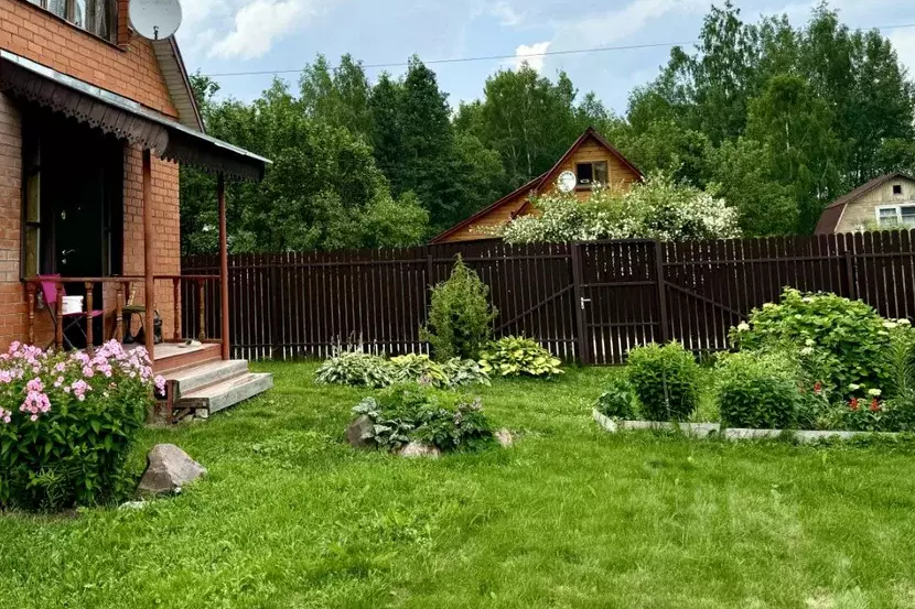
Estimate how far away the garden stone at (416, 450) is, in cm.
559.0
